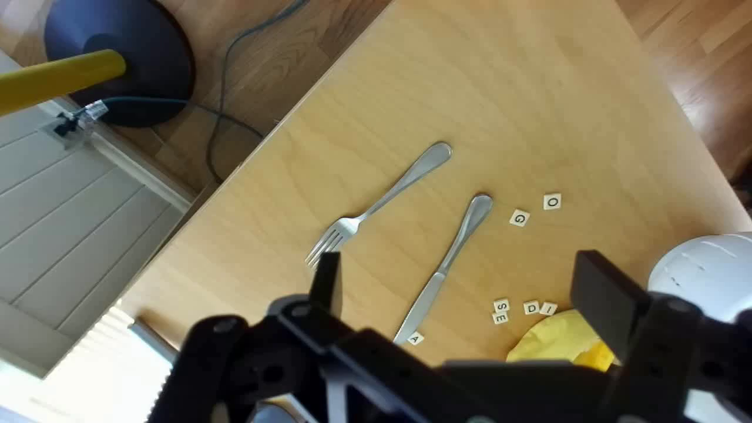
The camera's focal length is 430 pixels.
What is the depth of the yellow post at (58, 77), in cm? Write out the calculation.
Physical span: about 6.7 cm
Endpoints: (53, 61), (64, 94)
Span in the image = sqrt((64 - 53)^2 + (94 - 61)^2) = 35 px
Distance = focal length * physical span / span in the image = 430 * 6.7 / 35 = 82.3 cm
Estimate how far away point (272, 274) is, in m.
0.541
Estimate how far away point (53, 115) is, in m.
1.105
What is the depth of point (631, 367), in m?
0.086
